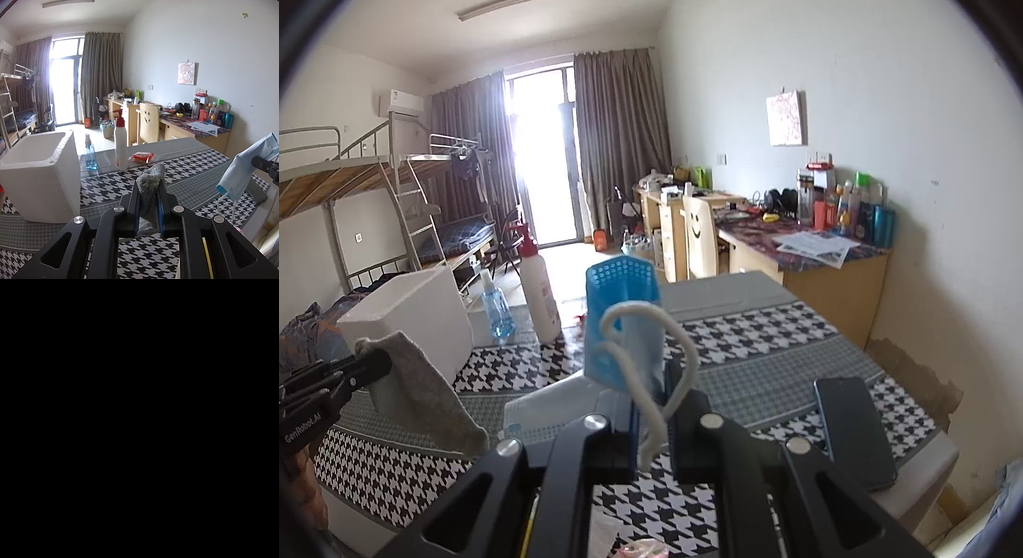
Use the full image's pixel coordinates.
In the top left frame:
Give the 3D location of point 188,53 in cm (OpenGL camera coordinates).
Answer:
(59.5, 110.0, -133.4)

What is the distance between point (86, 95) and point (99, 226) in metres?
3.744

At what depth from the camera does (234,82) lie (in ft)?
3.006

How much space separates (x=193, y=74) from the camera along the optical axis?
4.411 ft

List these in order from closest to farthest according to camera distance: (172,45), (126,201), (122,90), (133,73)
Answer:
(126,201) → (172,45) → (133,73) → (122,90)

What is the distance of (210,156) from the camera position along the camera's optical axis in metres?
0.536

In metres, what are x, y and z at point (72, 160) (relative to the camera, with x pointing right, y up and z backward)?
(-0.159, -0.047, -0.280)

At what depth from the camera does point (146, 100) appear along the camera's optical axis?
97.53 inches

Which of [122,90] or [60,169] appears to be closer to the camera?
[60,169]

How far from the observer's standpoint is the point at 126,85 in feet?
10.930

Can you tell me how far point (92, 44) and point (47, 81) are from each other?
1553 mm

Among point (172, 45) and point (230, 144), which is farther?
point (172, 45)

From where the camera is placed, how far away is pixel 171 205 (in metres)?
0.075

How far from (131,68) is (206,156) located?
2979 millimetres

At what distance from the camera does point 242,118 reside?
917mm

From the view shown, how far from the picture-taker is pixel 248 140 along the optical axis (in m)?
0.887

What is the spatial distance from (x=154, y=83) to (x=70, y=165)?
2191 millimetres
